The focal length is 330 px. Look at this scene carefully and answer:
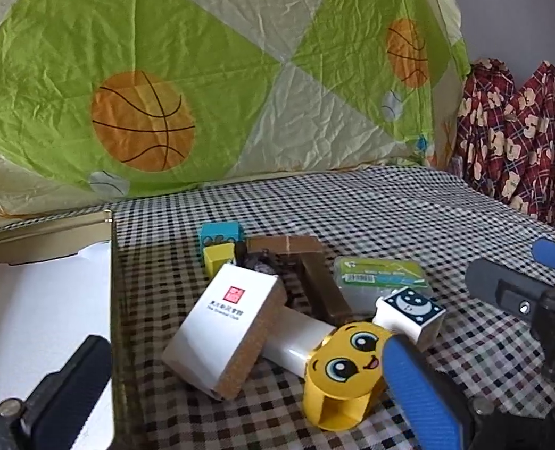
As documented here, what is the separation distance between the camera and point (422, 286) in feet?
0.757

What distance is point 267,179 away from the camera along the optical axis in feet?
1.878

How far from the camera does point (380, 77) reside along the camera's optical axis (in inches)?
23.04

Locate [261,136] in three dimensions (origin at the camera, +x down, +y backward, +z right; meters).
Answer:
(-0.147, -0.523, -0.025)

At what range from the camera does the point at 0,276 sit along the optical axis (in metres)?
0.251

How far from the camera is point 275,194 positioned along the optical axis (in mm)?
499

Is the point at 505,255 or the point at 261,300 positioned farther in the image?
the point at 505,255

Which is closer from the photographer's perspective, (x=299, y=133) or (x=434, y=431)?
(x=434, y=431)

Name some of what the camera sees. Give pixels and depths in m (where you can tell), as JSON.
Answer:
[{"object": "green-lidded clear case", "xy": [383, 278]}, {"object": "yellow smiley-face block", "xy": [344, 372], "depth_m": 0.149}, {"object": "red logo", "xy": [234, 294], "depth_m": 0.187}, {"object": "small yellow block", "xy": [216, 257]}]

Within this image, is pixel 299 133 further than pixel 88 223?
Yes

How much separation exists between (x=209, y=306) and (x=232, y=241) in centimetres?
12.6

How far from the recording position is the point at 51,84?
0.344 metres

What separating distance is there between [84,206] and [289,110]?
14.75 inches

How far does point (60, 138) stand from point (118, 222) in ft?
0.516

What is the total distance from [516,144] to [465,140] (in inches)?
6.42

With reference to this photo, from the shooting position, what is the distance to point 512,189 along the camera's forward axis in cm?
71.7

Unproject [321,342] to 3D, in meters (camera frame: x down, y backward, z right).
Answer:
(0.069, -0.182, 0.027)

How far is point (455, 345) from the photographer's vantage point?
200 mm
